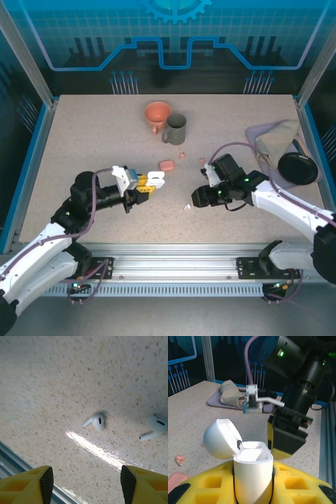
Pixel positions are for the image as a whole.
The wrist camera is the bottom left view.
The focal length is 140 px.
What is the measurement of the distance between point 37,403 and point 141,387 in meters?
0.161

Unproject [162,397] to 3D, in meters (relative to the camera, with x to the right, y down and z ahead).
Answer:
(0.083, -0.024, 0.144)

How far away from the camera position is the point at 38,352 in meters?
0.216

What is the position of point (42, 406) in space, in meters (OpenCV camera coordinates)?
(-0.067, -0.022, 0.223)

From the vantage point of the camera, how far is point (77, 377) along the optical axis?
0.620 ft

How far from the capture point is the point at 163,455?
0.148 m

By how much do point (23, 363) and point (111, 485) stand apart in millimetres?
236

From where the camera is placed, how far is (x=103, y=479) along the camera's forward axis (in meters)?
0.185

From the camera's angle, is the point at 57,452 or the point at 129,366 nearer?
the point at 129,366

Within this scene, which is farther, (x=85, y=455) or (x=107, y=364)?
(x=85, y=455)

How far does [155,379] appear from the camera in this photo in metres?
0.146

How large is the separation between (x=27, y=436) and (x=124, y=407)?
0.587ft

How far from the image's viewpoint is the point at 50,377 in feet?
0.691

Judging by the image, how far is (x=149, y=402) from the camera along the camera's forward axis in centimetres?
15.0

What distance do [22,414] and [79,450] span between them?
0.417 feet

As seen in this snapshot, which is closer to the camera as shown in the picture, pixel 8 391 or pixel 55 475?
pixel 55 475

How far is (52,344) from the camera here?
203mm
